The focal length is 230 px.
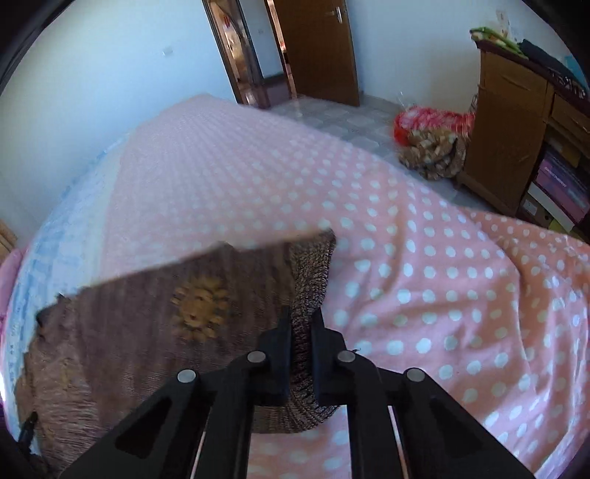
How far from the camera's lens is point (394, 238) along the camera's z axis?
0.526ft

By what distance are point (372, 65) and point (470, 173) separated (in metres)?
1.22

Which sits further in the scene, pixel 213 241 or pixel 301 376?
pixel 213 241

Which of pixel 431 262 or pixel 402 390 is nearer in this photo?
pixel 402 390

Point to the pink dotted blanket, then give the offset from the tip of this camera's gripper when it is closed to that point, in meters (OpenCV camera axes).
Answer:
(443,295), offset (0.097, -0.008, -0.001)

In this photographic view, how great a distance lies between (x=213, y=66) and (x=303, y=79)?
3.177 feet

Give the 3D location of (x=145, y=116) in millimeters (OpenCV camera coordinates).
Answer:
(-1300, -1169, 1355)

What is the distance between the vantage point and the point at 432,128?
3.000ft

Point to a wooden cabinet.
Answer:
(516, 122)

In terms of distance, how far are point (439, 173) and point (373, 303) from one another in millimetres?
1128

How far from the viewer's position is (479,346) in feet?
0.33

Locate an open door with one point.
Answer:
(313, 48)

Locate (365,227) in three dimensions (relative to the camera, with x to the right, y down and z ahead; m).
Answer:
(0.054, -0.020, 0.172)

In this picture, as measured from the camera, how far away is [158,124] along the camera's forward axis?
60.6 cm

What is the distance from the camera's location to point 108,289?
19.9 centimetres

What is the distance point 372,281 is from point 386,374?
8.1 centimetres

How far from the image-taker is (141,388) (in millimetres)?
128

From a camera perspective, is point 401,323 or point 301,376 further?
point 401,323

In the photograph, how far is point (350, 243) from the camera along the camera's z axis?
16.6 centimetres

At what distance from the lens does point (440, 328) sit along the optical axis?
11.6 centimetres
